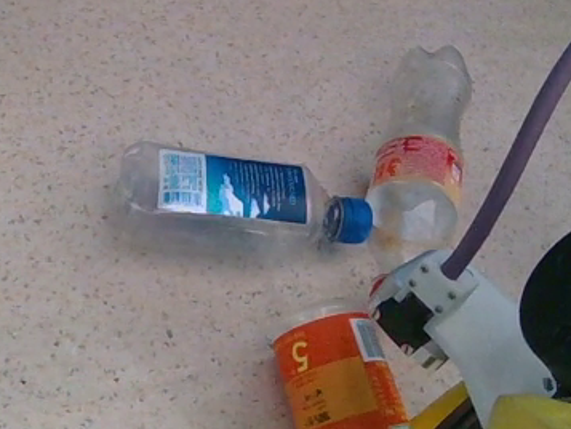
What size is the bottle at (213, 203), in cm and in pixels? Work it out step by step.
Real size: about 16.2 cm
Endpoints: (117, 189), (369, 228)
Size in pixels = sqrt((369 - 117)^2 + (228 - 189)^2) = 255 px
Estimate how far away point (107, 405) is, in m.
0.332
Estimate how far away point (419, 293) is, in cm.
25.2
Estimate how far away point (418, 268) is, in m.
0.261
